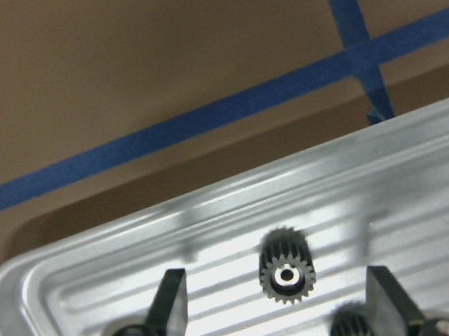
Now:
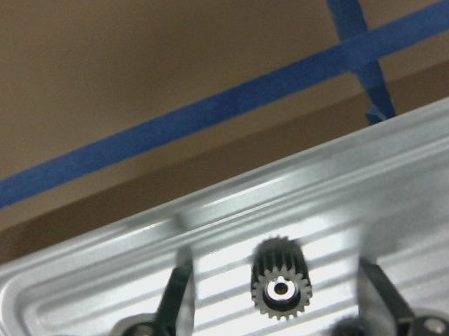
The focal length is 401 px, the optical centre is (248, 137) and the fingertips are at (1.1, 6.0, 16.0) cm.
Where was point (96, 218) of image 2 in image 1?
[115, 210]
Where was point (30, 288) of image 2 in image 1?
[54, 274]
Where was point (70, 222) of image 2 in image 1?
[91, 213]
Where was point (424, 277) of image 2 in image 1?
[419, 266]
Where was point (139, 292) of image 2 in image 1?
[156, 278]
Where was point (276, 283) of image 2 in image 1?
[282, 270]
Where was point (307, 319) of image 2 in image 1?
[310, 303]
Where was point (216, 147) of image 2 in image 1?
[227, 145]
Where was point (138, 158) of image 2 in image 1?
[154, 154]
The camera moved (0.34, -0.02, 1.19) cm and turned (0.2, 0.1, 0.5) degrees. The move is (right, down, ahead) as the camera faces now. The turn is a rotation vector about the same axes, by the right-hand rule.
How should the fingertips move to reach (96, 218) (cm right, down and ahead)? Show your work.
In image 1: (115, 210)
Lens distortion: small
With the camera's turn undone = (115, 210) rotated by (-0.2, -0.1, -0.5) degrees = (115, 213)
Disparity in x = 115 − 96 = 19 px
Pixels from centre = 115 − 248 = -133 px
Depth = (focal length × move right − pixels from centre × move ahead) ÷ disparity = (401 × 0.34 − (-133) × 1.19) ÷ 19 = (136.34 − (-158.27)) ÷ 19 = 294.61 ÷ 19 = 15.5 cm
Right of the camera = (x − centre x) × depth ÷ focal length = (96 − 248) × 15.5 ÷ 401 = -5.9 cm
Down from the camera = (y − centre y) × depth ÷ focal length = (218 − 137) × 15.5 ÷ 401 = 3.1 cm
From the fingertips = (right, down, depth) − fingertips = (-5.9, 3.1, 15.5) − (1.1, 6.0, 16.0) = (-7.0, -2.9, -0.5) cm
Between the fingers? no
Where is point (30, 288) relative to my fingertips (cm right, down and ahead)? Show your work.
In image 1: (54, 274)
Lens distortion: small
With the camera's turn undone = (54, 274) rotated by (-0.2, -0.1, -0.5) degrees = (54, 277)
Disparity in x = 54 − 30 = 24 px
Pixels from centre = 54 − 248 = -194 px
Depth = (focal length × move right − pixels from centre × move ahead) ÷ disparity = (401 × 0.34 − (-194) × 1.19) ÷ 24 = (136.34 − (-230.86)) ÷ 24 = 367.2 ÷ 24 = 15.3 cm
Right of the camera = (x − centre x) × depth ÷ focal length = (30 − 248) × 15.3 ÷ 401 = -8.3 cm
Down from the camera = (y − centre y) × depth ÷ focal length = (288 − 137) × 15.3 ÷ 401 = 5.8 cm
From the fingertips = (right, down, depth) − fingertips = (-8.3, 5.8, 15.3) − (1.1, 6.0, 16.0) = (-9.4, -0.2, -0.7) cm
Between the fingers? no
